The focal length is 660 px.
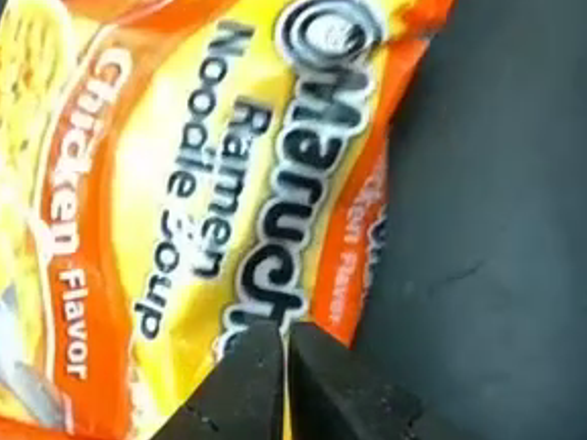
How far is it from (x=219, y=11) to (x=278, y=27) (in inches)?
0.54

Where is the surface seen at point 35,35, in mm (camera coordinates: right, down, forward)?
(-60, -43, 148)

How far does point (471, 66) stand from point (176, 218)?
0.089 m

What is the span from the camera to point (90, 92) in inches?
5.40

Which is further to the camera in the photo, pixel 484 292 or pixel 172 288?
pixel 484 292

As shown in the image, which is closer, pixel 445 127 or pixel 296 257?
pixel 296 257

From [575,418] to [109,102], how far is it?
122 millimetres

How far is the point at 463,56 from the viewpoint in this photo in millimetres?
173

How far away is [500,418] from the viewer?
0.151 m

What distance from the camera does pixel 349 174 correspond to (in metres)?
0.134

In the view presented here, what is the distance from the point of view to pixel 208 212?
0.130m

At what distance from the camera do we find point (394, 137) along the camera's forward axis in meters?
0.170

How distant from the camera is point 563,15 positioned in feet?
0.568

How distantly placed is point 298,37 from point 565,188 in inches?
2.94

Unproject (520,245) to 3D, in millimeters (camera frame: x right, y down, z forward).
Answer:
(52, 6, 160)

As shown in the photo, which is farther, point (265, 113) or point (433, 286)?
point (433, 286)

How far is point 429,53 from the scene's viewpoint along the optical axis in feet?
0.572

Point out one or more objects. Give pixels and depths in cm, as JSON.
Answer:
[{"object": "orange chicken-flavour packet", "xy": [176, 186], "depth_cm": 13.1}]
